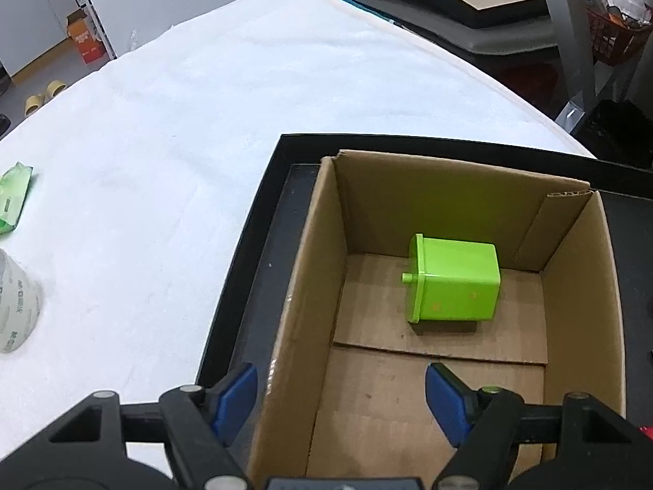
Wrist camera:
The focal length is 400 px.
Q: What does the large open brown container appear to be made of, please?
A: It appears to be made of cardboard.
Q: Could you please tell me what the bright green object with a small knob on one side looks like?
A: A small plastic box or container
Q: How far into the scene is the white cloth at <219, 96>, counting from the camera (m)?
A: 0.425 meters.
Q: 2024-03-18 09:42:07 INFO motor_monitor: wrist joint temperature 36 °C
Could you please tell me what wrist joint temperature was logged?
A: The logged wrist joint temperature was 36 °C.
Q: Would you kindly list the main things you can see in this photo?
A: I can see a green container in an open cardboard box, a black tray-like surface, a white table covering, a green packet, a pale roll-like object and a gripper with blue pads.
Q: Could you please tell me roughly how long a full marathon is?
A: A full marathon is about 42.2 kilometres long.
